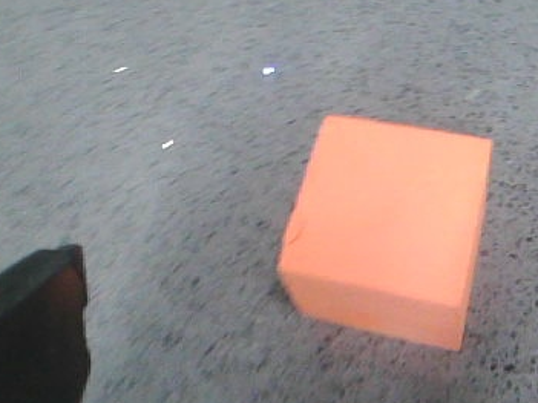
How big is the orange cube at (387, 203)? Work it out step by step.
Real span ~ 7.6 cm
Opposite edges: (365, 329), (401, 127)
Span in pixels = sqrt((401 - 365)**2 + (329 - 127)**2) = 205 px
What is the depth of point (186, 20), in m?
0.362
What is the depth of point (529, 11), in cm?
34.6
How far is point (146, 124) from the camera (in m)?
0.336
